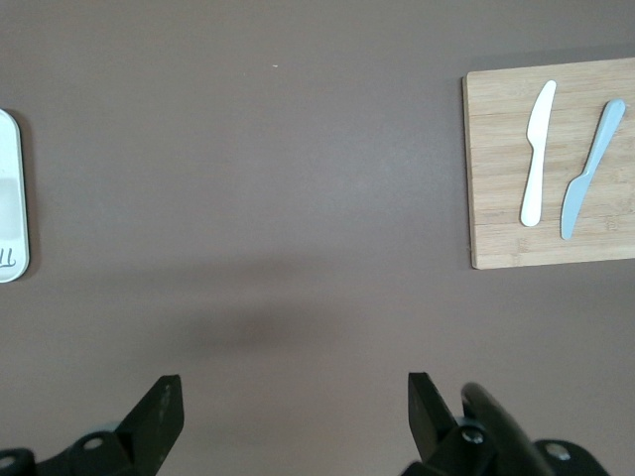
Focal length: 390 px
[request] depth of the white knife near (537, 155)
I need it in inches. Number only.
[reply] 17.9
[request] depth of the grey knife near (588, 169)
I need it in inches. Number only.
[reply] 17.9
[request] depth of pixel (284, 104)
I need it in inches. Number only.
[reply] 18.6
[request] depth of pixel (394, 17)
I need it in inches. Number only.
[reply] 18.2
